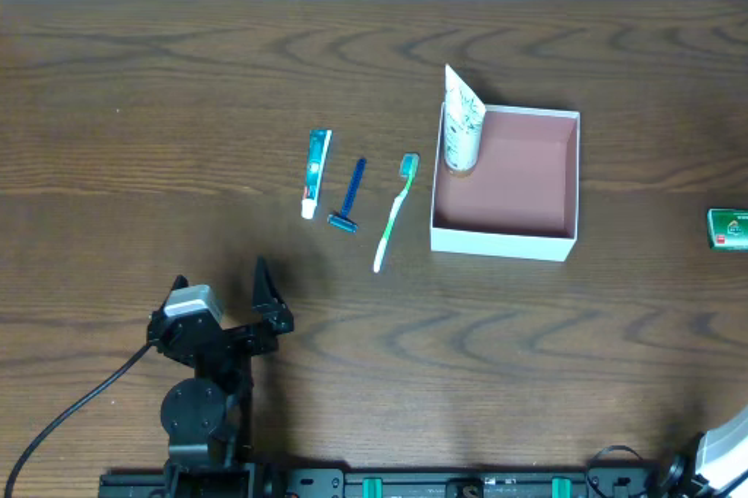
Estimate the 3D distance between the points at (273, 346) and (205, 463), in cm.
15.1
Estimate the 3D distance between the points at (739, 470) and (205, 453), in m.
0.495
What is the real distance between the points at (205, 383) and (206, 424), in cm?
3.7
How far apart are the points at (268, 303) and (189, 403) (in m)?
0.135
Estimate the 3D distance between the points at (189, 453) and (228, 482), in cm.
8.0
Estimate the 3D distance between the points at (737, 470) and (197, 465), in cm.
50.9
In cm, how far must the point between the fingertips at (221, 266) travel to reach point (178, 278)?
4.8
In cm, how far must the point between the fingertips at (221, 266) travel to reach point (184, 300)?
5.6
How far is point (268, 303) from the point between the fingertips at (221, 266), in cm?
10.1
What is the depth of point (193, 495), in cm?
62.6
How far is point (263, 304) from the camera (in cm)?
69.1
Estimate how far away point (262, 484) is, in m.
0.699
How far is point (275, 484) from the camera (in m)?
0.731
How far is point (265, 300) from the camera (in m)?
0.694
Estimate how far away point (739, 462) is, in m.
0.630
